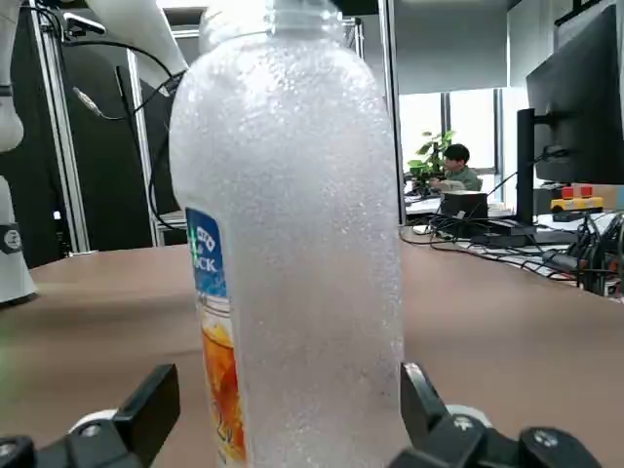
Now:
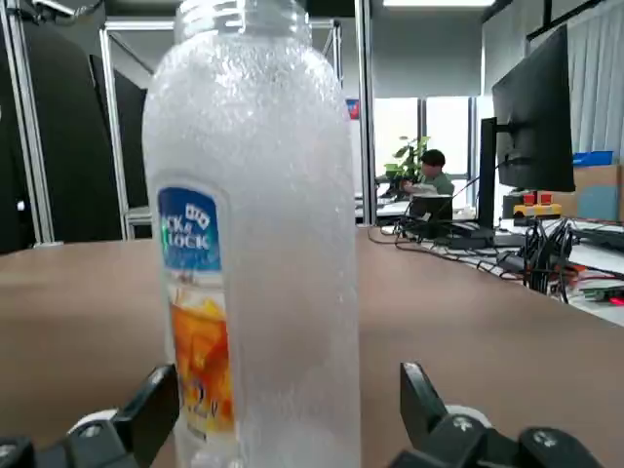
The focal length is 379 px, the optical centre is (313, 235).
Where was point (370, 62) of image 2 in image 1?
[395, 59]
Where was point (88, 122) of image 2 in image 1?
[116, 132]
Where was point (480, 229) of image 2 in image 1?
[519, 226]
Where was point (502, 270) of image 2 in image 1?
[551, 270]
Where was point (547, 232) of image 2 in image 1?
[600, 228]
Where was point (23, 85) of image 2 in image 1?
[58, 101]
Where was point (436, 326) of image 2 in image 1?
[488, 333]
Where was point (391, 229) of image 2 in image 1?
[423, 229]
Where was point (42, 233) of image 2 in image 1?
[78, 242]
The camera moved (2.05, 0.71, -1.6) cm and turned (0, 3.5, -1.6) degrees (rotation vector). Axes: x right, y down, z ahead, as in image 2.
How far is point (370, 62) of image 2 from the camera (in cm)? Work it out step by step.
Same point in image 1: (395, 59)
Lens distortion: small
With the camera's turn undone = (395, 59) rotated by (0, -3.5, 1.6) degrees = (376, 63)
Parallax in x = 376 - 370 = 6 px, too small to triangulate
Estimated depth: about 132.8 cm
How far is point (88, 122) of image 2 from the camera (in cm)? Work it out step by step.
Same point in image 1: (116, 132)
Lens distortion: small
With the camera's turn undone = (116, 132) rotated by (0, -3.5, 1.6) degrees = (89, 122)
Parallax in x = 89 - 88 = 1 px, too small to triangulate
Estimated depth: about 224.6 cm
